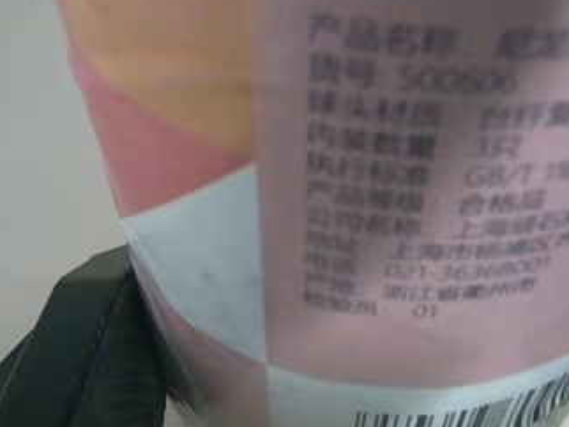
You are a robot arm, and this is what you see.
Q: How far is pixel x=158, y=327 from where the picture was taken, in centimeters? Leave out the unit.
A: 6.9
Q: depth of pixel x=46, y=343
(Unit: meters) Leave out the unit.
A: 0.066
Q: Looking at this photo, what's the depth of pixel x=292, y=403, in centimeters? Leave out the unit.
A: 6.1
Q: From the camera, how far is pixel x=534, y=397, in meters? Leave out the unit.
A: 0.063
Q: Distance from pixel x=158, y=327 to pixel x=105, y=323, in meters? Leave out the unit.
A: 0.005
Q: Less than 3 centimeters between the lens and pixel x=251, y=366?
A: no
